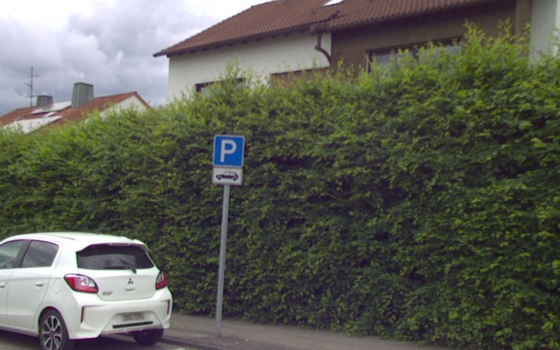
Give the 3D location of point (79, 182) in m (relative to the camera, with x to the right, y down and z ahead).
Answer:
(-4.37, 0.16, 12.94)

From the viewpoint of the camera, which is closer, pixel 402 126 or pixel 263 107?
pixel 402 126

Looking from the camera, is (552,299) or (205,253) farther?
(205,253)

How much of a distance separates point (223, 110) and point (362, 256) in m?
3.71

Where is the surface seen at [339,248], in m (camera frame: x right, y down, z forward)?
(0.85, 1.04, 8.86)

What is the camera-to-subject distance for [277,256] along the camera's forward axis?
962 centimetres

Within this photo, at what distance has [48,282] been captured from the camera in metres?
7.03

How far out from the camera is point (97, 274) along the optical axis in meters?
7.02

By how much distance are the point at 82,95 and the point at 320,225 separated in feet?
100

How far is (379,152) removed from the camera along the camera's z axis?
877 cm

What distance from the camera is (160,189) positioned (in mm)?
10991

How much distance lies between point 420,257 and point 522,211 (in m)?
1.40

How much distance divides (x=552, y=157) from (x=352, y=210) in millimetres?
2710

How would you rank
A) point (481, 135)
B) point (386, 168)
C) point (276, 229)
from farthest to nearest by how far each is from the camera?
1. point (276, 229)
2. point (386, 168)
3. point (481, 135)

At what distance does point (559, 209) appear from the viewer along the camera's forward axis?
7.33m

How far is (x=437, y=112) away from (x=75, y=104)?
104 feet

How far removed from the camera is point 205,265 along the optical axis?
33.8ft

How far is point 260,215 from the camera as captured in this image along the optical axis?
32.3ft

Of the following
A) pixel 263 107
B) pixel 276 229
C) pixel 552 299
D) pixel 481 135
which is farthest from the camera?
pixel 263 107

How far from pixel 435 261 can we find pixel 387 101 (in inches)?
104

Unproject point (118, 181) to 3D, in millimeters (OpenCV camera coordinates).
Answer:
(-3276, 135, 12091)

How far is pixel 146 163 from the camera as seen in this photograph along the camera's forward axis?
11.6 meters

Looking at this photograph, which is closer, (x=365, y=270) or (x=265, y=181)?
(x=365, y=270)
